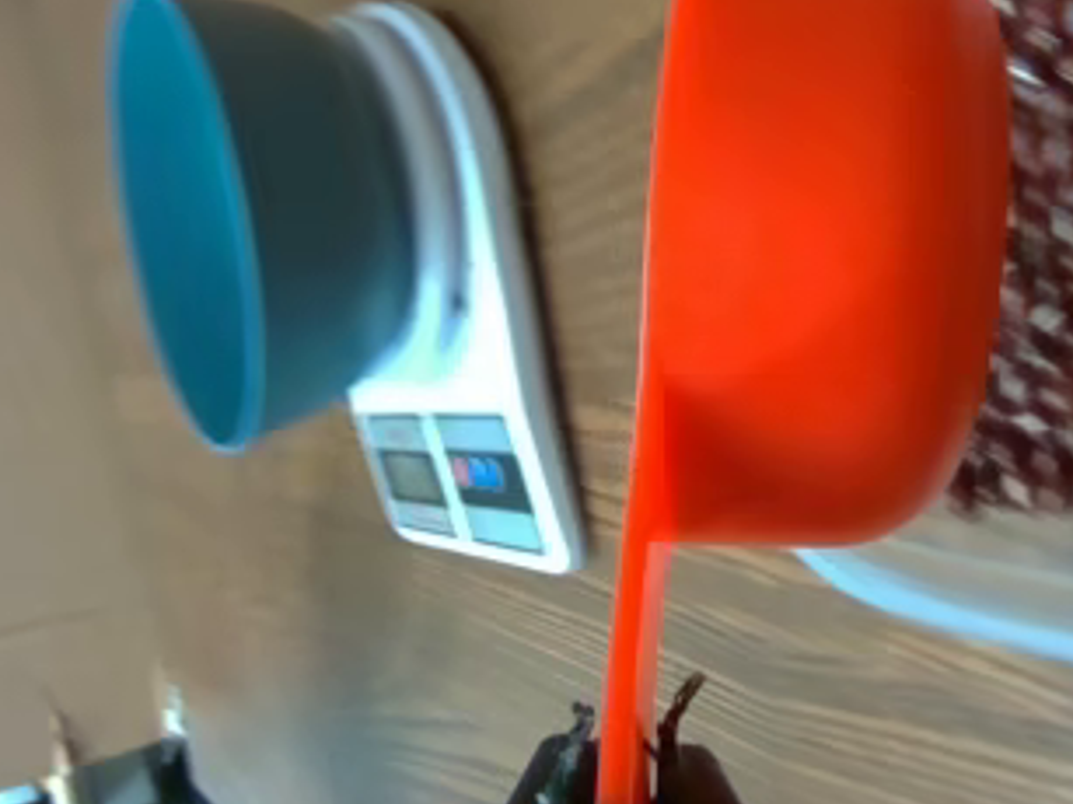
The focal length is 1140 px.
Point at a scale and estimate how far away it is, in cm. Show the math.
Pixel: (459, 424)
Opposite edges: (376, 5), (484, 557)
Span in pixels = √((484 − 376)² + (557 − 5)²) = 562 px
Real span ≈ 21.5 cm
Depth = focal length × real span / span in pixels = 1140 × 21.5 / 562 = 43.6 cm
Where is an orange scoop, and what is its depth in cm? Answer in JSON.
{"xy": [830, 197], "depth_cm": 9.2}
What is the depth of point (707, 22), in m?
0.094
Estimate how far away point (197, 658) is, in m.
1.028
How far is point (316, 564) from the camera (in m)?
0.688
